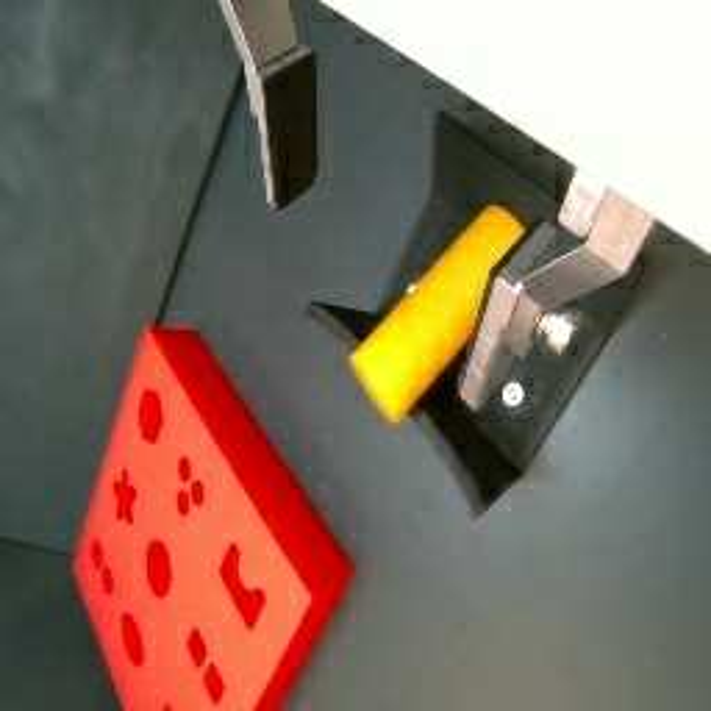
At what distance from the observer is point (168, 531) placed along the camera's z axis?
0.353 meters

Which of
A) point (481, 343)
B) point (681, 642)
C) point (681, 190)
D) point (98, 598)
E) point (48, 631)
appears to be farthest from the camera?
point (48, 631)

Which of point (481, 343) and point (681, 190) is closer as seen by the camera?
point (681, 190)

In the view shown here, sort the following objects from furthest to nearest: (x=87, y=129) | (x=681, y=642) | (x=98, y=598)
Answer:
(x=98, y=598) > (x=87, y=129) > (x=681, y=642)

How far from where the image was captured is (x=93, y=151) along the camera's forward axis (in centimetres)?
37.9

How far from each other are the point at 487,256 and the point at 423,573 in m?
0.157

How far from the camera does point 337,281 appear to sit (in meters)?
0.322

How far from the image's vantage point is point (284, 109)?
13.1 cm

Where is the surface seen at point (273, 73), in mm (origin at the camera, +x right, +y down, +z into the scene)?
(-21, -61, 123)

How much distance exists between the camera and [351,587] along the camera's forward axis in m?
0.312

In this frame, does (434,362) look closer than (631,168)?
No

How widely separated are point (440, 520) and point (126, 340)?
345 mm

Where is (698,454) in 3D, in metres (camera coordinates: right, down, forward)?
(0.165, 0.034, 0.203)

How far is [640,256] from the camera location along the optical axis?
186 millimetres

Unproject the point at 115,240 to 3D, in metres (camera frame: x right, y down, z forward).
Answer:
(-0.219, -0.084, 0.409)

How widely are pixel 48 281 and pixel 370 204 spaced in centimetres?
32.3

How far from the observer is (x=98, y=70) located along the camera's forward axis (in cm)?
35.8

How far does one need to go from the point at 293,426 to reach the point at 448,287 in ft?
0.566

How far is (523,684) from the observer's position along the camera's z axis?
9.65 inches

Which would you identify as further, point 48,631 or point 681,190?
point 48,631

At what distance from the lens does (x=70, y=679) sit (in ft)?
1.486

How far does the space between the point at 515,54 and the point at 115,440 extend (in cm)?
42.2
